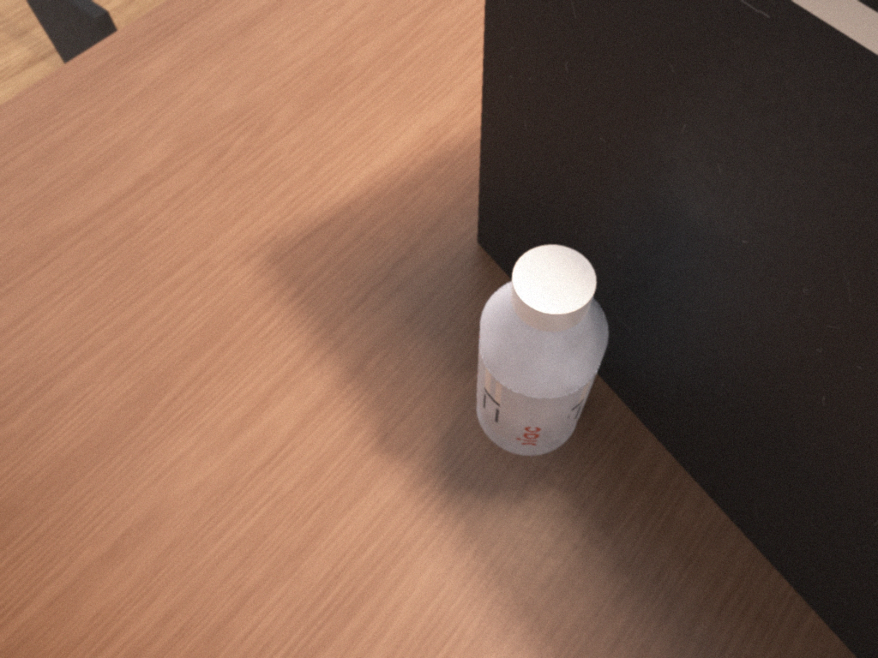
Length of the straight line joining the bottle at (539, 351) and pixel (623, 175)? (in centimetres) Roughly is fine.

7

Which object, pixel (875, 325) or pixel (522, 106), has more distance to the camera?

pixel (522, 106)

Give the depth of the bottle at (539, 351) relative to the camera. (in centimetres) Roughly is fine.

26

